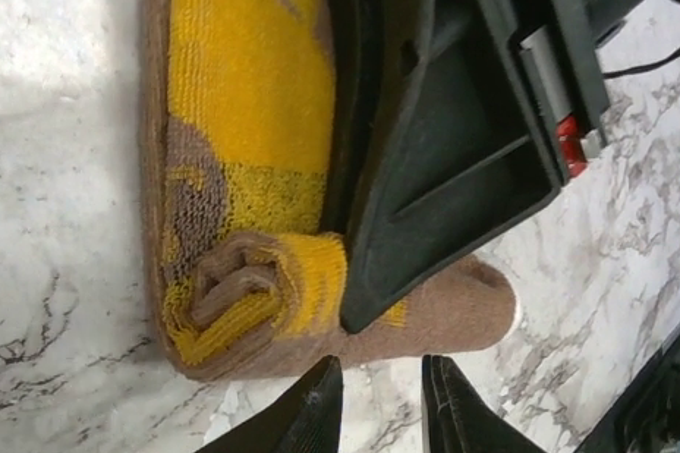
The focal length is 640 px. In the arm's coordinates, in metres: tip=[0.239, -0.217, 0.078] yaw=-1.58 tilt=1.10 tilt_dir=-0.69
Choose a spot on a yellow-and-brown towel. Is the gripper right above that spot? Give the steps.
Yellow-and-brown towel: pixel (244, 263)
Spot straight below the gripper: (282, 349)
Error right in the picture ≈ -0.003 m
Error up in the picture ≈ 0.023 m
Picture right, in the arm's axes = (cos(yaw), sin(yaw)) = (cos(-1.58), sin(-1.58)) = (-0.009, -1.000)
Picture up, in the arm's axes = (-sin(yaw), cos(yaw)) = (1.000, -0.009)
Move = error right × picture right + error up × picture up = -0.003 × (-0.009, -1.000) + 0.023 × (1.000, -0.009) = (0.023, 0.003) m
Target = tip + move = (0.239, -0.217) + (0.023, 0.003) = (0.262, -0.214) m
Distance to move = √(0.023² + 0.003²) = 0.023 m
Lined up (within 0.02 m)? 0.023 ≥ 0.02, so no
